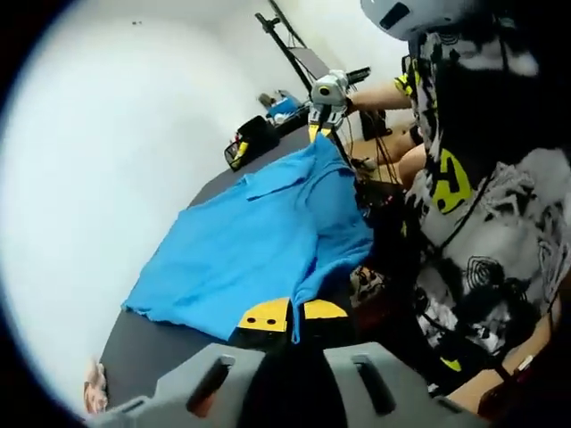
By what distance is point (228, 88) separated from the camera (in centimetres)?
141.3

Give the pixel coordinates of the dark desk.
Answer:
(147,348)

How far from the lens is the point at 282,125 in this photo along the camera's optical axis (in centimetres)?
120.3

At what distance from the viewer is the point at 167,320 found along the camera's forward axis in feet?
0.641

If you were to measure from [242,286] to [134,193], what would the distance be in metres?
0.693

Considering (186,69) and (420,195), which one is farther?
(186,69)

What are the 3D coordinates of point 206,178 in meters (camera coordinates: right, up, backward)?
(-0.450, 0.199, -0.952)

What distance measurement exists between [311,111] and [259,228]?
1.056 feet

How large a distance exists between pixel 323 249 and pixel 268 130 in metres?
0.638

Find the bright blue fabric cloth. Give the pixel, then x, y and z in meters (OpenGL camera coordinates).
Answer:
(254, 245), at (-0.043, -0.039, -0.236)

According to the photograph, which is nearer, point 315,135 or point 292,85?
point 315,135

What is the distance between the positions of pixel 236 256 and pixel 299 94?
94.04 inches

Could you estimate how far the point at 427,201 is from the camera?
22.9 centimetres

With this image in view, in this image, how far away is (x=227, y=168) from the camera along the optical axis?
1136 millimetres

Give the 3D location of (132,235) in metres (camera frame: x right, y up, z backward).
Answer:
(-0.578, -0.077, -0.517)

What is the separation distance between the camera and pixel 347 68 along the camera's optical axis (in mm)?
1755

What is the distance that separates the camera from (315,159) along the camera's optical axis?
1.145 ft

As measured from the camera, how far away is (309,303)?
0.100m

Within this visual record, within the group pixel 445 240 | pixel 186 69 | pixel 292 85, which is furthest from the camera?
pixel 292 85
